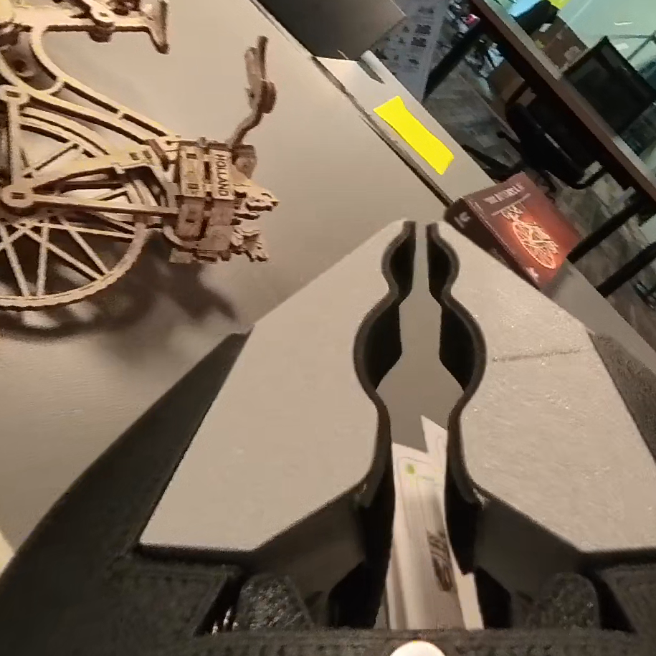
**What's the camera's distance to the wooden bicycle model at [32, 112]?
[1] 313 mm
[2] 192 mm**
2

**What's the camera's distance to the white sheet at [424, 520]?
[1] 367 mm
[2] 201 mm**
2

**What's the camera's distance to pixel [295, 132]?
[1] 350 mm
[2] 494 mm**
1

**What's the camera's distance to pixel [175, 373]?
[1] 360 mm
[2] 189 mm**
2

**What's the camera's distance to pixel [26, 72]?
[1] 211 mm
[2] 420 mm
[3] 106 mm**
1

